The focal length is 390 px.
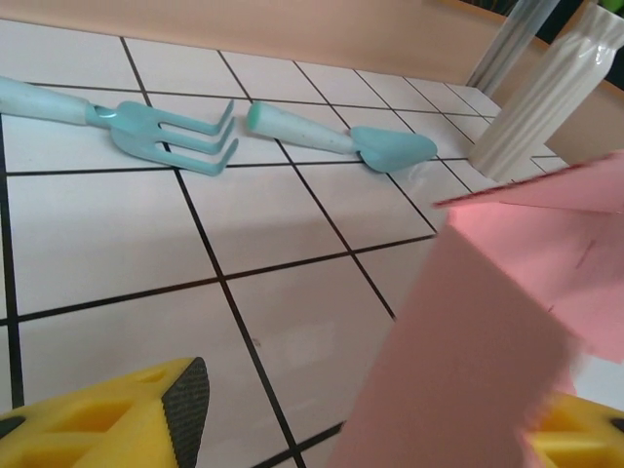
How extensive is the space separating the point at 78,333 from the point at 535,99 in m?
0.444

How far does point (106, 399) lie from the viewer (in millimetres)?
71

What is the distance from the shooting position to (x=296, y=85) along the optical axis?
1.446 ft

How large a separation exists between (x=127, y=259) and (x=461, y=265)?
0.631ft

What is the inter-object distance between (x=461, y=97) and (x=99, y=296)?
0.616 meters

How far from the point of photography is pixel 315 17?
0.492m

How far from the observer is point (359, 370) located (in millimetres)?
218

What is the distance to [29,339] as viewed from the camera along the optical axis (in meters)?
0.169

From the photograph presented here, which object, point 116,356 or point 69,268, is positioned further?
point 69,268

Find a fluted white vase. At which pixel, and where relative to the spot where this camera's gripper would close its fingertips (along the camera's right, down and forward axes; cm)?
[546,108], offset (24.1, -16.5, 29.8)

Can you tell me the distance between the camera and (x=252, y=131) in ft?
1.051

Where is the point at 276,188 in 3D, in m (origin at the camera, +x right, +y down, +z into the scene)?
(-0.026, -0.037, 0.301)

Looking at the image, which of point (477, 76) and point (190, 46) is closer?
point (190, 46)

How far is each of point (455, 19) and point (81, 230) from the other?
2.085ft

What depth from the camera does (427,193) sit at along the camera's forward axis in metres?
0.378

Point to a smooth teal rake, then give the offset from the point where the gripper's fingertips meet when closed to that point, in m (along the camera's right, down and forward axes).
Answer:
(176,136), offset (-0.104, -0.110, 0.201)

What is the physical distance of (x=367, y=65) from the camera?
1.926ft

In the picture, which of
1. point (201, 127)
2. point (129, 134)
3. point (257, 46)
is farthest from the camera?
point (257, 46)

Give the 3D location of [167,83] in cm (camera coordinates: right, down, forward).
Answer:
(-13.0, -13.9, 34.8)
